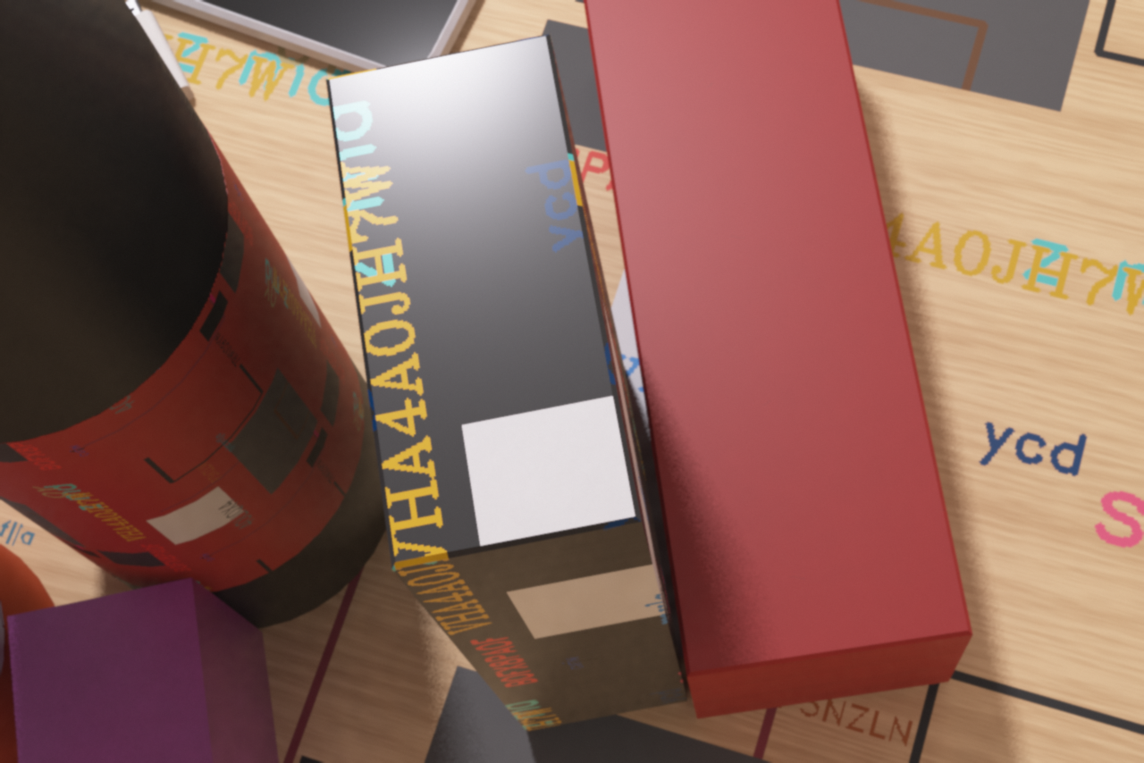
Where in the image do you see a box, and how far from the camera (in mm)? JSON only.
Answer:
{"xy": [501, 383], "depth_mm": 280}

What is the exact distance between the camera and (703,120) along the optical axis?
411 millimetres

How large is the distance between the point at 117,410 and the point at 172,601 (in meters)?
0.09

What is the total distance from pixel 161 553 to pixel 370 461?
65 millimetres

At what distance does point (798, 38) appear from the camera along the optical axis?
416 millimetres

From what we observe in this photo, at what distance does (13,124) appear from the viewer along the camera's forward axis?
250 mm

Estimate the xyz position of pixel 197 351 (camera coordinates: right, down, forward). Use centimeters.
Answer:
(-6.4, -0.5, 30.8)

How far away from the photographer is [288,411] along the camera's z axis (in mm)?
355

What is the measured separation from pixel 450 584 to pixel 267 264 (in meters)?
0.08

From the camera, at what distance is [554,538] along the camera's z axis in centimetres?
27.2

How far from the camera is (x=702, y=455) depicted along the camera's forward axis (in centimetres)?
38.4

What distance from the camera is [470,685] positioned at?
0.43m

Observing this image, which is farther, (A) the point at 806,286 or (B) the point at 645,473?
(B) the point at 645,473

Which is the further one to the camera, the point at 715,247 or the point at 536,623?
the point at 715,247

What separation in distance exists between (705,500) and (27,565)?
18.0 centimetres

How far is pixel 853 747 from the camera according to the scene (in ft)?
1.36

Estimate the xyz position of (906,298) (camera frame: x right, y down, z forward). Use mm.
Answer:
(84, -21, 450)

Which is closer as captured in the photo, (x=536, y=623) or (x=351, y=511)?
(x=536, y=623)
